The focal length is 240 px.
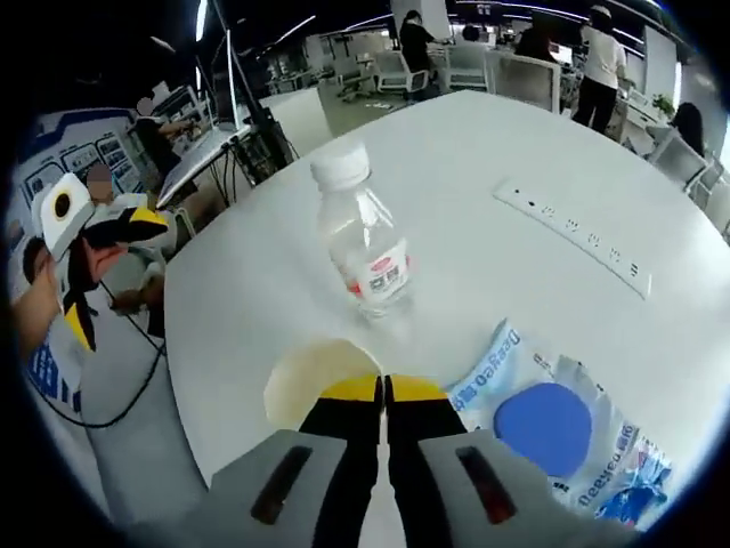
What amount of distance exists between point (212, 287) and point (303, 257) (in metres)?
0.182

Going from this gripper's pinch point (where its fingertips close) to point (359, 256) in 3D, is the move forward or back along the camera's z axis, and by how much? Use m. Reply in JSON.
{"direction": "forward", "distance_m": 0.025}

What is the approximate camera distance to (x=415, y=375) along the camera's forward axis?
204mm

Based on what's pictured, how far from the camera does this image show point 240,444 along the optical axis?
6.94 inches

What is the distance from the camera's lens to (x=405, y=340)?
8.90 inches

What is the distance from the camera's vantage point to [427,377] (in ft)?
0.657

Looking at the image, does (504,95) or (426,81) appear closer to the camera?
(504,95)

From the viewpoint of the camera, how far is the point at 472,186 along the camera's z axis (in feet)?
1.132

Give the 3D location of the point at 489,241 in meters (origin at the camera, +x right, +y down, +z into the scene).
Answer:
(0.138, -0.030, 0.276)

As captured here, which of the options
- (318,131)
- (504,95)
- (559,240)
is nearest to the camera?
(559,240)

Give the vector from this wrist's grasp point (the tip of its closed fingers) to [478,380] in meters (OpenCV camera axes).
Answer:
(0.070, 0.039, 0.041)

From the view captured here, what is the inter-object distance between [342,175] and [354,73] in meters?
4.917

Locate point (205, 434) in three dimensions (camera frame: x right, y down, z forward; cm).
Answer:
(-21.7, 21.1, 18.3)

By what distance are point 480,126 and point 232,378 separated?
0.700 m

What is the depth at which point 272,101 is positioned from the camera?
5.659 feet

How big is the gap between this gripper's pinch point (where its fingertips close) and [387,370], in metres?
0.096

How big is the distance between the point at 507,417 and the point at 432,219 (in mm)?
255

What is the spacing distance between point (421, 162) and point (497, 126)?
28.0 centimetres

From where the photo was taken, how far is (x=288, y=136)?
1.605m

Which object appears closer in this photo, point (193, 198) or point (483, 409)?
point (483, 409)

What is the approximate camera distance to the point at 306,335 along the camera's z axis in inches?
9.87

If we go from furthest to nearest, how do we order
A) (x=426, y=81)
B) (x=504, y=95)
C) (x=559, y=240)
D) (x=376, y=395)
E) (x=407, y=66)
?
(x=426, y=81), (x=407, y=66), (x=504, y=95), (x=559, y=240), (x=376, y=395)

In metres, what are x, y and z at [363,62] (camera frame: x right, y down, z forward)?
(-0.294, -3.757, 3.252)

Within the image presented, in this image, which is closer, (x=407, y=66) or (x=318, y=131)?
(x=318, y=131)

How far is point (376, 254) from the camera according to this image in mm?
155

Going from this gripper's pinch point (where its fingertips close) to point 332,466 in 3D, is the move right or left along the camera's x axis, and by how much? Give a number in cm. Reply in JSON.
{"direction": "left", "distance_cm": 2.4}

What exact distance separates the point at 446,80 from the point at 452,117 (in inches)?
91.96
